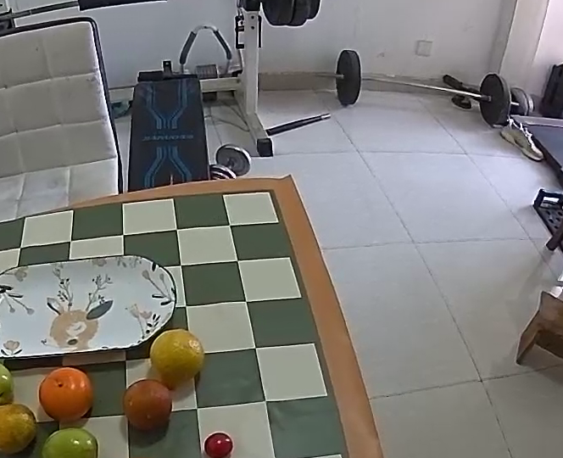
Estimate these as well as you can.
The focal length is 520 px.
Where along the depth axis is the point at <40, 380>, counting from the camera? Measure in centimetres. 55.8 centimetres.
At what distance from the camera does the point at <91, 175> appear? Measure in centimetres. 134.9 centimetres.
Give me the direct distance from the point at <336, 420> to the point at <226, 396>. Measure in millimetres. 130 millimetres.
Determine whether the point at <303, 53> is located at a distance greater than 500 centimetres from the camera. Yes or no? No.
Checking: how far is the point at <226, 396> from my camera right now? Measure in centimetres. 57.3 centimetres.
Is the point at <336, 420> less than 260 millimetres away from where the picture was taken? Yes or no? No.
